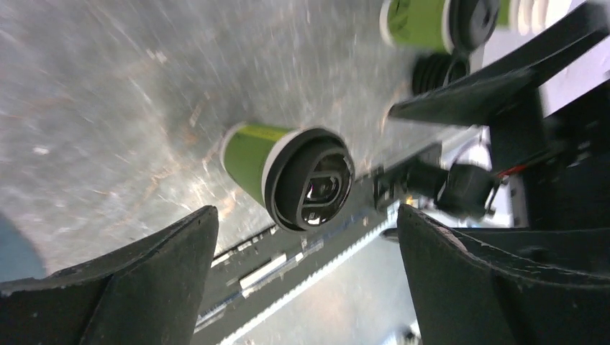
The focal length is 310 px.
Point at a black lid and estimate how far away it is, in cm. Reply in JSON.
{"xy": [316, 179], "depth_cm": 23.7}
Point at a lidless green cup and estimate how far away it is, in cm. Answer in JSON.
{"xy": [439, 25], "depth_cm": 34.4}
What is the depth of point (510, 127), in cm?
21.2
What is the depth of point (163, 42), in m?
0.250
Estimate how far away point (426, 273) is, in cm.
11.2
